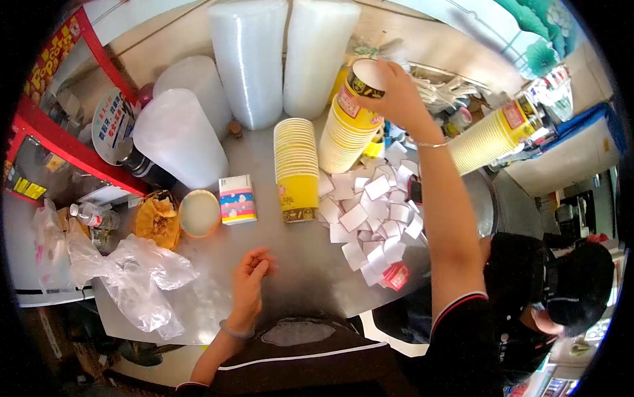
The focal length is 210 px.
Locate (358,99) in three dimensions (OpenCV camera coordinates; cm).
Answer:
(7.0, -16.7, 31.7)

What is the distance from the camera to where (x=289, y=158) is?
50.7cm

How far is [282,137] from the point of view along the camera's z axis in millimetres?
516

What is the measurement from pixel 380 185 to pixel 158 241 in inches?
26.88

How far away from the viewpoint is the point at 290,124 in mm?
513

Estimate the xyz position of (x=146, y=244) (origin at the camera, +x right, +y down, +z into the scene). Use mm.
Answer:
(-433, 115, 382)

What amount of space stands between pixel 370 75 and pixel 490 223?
34.28 inches

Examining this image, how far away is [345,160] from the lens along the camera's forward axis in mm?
563

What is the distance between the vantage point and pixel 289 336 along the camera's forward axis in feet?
0.89

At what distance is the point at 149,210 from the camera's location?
0.47 metres

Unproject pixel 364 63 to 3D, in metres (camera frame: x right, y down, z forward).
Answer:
(0.082, -0.236, 0.300)

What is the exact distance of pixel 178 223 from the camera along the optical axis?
46.3 cm

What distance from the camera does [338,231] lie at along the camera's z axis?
1.857 feet

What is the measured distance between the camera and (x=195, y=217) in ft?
1.54
